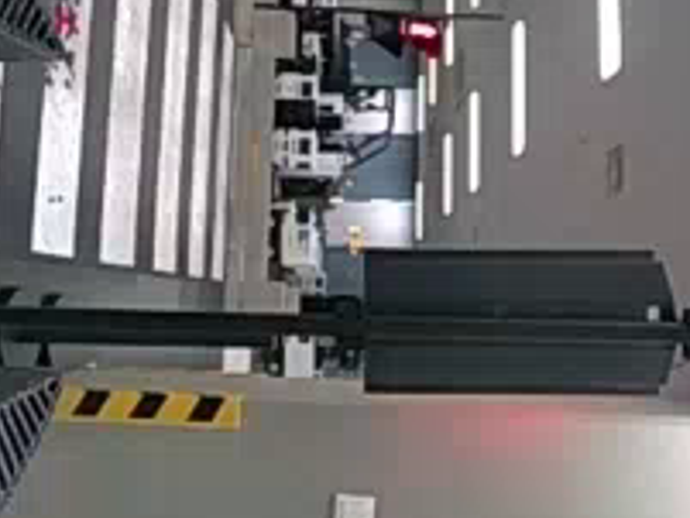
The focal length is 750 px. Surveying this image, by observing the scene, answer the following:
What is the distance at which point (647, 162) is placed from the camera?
4016 mm

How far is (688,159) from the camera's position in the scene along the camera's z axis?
11.715ft

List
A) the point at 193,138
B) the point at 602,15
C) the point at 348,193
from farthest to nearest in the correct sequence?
the point at 348,193 → the point at 193,138 → the point at 602,15

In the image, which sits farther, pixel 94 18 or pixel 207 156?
pixel 207 156

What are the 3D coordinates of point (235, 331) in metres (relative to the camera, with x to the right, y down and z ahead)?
(-0.252, 0.162, 1.707)

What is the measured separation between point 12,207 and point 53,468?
866 mm

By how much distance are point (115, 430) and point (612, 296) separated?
1586mm

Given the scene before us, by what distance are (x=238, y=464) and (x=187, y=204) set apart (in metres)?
3.02

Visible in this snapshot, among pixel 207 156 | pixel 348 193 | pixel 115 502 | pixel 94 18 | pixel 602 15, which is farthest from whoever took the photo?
pixel 348 193

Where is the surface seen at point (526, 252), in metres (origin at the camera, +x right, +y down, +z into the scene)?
(0.439, -0.019, 1.832)

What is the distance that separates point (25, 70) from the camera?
8.125ft

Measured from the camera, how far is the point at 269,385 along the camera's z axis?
2.73 m

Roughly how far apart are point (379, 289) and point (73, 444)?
4.183ft

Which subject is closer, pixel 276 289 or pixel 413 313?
pixel 413 313

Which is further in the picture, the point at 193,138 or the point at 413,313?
the point at 193,138

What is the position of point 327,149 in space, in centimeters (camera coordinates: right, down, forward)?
(-20.0, -123.4, 827.5)

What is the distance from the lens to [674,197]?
370.7cm

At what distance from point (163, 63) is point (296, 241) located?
466.8 centimetres

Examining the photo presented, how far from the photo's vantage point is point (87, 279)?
10.556 feet

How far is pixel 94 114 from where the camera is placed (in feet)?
10.49

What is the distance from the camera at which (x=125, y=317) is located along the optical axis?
5.580ft

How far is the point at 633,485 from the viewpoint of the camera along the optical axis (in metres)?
2.41

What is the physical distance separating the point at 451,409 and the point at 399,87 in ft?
19.52
